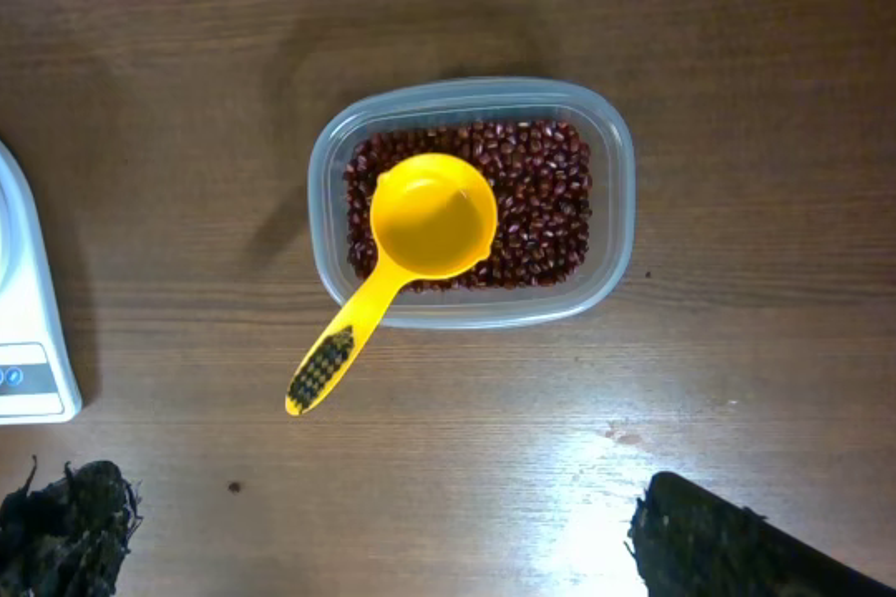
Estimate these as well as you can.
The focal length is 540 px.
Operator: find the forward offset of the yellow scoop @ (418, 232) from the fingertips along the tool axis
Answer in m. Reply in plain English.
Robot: Only counting the approach direction, the yellow scoop @ (418, 232) is forward of the fingertip plane by 0.194 m.
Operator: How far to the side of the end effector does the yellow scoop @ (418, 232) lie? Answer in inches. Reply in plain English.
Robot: The lateral offset of the yellow scoop @ (418, 232) from the gripper fingertips is 0.6 in right.
